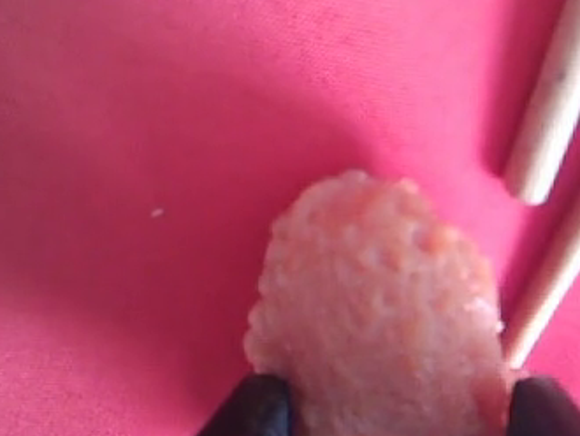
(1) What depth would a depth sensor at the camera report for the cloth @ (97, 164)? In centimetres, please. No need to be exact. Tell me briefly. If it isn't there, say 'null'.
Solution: About 11 centimetres.
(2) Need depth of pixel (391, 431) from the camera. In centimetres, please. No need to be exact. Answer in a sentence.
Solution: It's 11 centimetres away.
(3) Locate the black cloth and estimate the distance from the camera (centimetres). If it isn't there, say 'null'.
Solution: null
